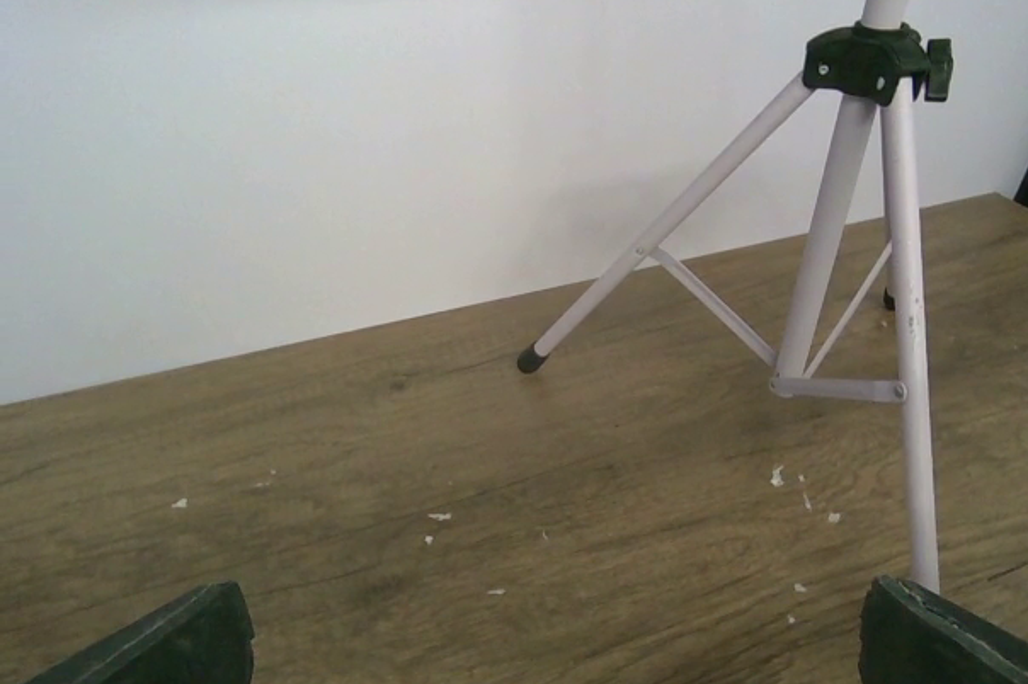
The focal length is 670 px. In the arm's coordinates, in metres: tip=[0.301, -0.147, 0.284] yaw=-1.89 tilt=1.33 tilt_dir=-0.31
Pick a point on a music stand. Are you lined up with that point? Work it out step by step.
Music stand: at (875, 62)
Spot straight below the gripper: below the image
Offset right in the image ≈ 0.157 m
Offset up in the image ≈ 0.296 m
Image right, in the arm's axes = (cos(yaw), sin(yaw)) = (cos(-1.89), sin(-1.89)) = (-0.314, -0.949)
Image up, in the arm's axes = (-sin(yaw), cos(yaw)) = (0.949, -0.314)
Move = offset right × image right + offset up × image up = 0.157 × (-0.314, -0.949) + 0.296 × (0.949, -0.314) = (0.232, -0.242) m
Goal = tip + move = (0.301, -0.147) + (0.232, -0.242) = (0.533, -0.389) m
Distance to move = √(0.232² + (-0.242)²) = 0.335 m
Lined up (within 0.02 m)? 0.335 ≥ 0.02, so no
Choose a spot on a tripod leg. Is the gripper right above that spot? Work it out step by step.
Tripod leg: at (785, 104)
Spot straight below the gripper: below the image
Offset right in the image ≈ 0.125 m
Offset up in the image ≈ 0.322 m
Image right, in the arm's axes = (cos(yaw), sin(yaw)) = (cos(-1.89), sin(-1.89)) = (-0.314, -0.949)
Image up, in the arm's axes = (-sin(yaw), cos(yaw)) = (0.949, -0.314)
Move = offset right × image right + offset up × image up = 0.125 × (-0.314, -0.949) + 0.322 × (0.949, -0.314) = (0.266, -0.220) m
Goal = tip + move = (0.301, -0.147) + (0.266, -0.220) = (0.567, -0.367) m
Distance to move = √(0.266² + (-0.220)²) = 0.345 m
Lined up (within 0.02 m)? 0.345 ≥ 0.02, so no
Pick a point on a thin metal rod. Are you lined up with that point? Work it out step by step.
Thin metal rod: at (674, 266)
Spot straight below the gripper: below the image
Offset right in the image ≈ 0.081 m
Offset up in the image ≈ 0.362 m
Image right, in the arm's axes = (cos(yaw), sin(yaw)) = (cos(-1.89), sin(-1.89)) = (-0.314, -0.949)
Image up, in the arm's axes = (-sin(yaw), cos(yaw)) = (0.949, -0.314)
Move = offset right × image right + offset up × image up = 0.081 × (-0.314, -0.949) + 0.362 × (0.949, -0.314) = (0.318, -0.191) m
Goal = tip + move = (0.301, -0.147) + (0.318, -0.191) = (0.619, -0.338) m
Distance to move = √(0.318² + (-0.191)²) = 0.371 m
Lined up (within 0.02 m)? 0.371 ≥ 0.02, so no
